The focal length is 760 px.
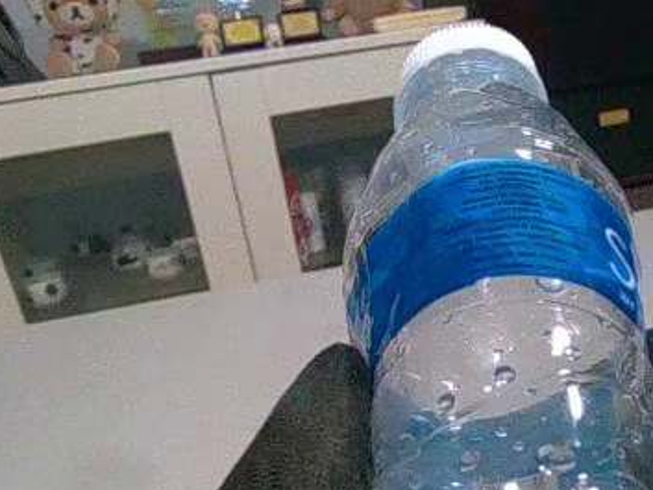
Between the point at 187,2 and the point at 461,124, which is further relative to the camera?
the point at 187,2

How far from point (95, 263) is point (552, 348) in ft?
3.496

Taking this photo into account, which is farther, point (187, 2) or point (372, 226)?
point (187, 2)

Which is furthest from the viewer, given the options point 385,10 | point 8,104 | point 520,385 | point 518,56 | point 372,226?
point 385,10

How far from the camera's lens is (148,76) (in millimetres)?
999

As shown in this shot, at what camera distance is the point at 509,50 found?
0.485 ft

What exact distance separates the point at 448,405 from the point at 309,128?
38.84 inches

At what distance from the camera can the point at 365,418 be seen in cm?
8.5

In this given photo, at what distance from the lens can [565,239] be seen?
0.286 feet

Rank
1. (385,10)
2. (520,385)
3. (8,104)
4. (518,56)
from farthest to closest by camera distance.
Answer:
(385,10) > (8,104) > (518,56) > (520,385)

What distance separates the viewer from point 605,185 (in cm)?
10.2

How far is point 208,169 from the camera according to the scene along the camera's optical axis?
1.034 metres

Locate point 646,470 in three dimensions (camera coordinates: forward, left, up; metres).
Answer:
(0.070, -0.031, -0.022)

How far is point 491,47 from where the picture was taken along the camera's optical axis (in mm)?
148

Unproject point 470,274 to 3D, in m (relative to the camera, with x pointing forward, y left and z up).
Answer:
(0.086, -0.016, -0.003)

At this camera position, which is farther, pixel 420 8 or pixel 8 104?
pixel 420 8

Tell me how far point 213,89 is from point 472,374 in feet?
3.172

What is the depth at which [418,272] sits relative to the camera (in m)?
0.091

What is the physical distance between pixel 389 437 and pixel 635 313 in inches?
1.28

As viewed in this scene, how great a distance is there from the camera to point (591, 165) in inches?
4.11

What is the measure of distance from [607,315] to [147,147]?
0.985 m

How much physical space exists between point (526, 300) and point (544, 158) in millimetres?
26

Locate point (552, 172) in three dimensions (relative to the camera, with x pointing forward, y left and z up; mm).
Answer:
(96, -29, 9)
